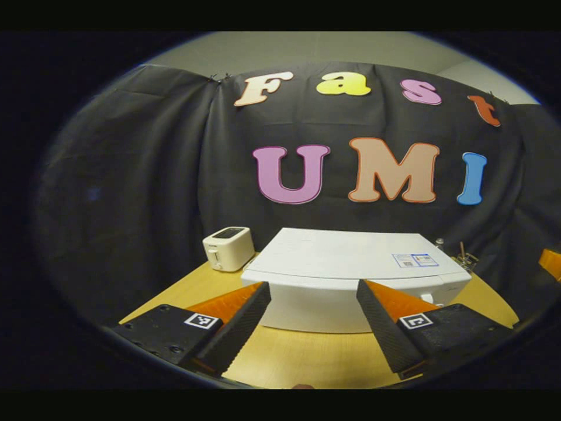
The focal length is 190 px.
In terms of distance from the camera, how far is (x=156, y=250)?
68.5 centimetres

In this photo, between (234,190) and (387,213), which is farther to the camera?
(234,190)

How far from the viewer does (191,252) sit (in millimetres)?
861

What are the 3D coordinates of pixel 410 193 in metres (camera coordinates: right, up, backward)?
(0.450, 0.070, -0.535)

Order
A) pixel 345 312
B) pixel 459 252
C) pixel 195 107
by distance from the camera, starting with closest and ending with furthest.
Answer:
pixel 345 312
pixel 459 252
pixel 195 107

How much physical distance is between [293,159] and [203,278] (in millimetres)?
623

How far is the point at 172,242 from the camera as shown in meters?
0.76

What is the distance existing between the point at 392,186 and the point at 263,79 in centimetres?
78.1

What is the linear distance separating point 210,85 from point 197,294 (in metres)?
1.12

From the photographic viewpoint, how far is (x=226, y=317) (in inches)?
3.74

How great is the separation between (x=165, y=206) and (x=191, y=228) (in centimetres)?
19.5

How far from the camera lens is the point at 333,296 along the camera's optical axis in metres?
0.26

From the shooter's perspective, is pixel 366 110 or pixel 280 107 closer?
pixel 366 110

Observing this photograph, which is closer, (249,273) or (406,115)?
(249,273)

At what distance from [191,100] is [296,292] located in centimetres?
100.3

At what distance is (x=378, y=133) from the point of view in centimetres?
53.2

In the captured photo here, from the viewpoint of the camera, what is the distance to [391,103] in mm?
496

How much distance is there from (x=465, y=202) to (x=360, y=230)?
0.47 m

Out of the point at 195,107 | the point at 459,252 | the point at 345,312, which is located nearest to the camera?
the point at 345,312

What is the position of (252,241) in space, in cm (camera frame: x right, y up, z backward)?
(-12.6, -15.3, -81.6)

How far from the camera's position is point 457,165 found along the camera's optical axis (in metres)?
0.45

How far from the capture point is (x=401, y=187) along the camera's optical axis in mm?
541

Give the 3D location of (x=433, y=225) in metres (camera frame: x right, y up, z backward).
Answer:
(0.587, -0.068, -0.544)
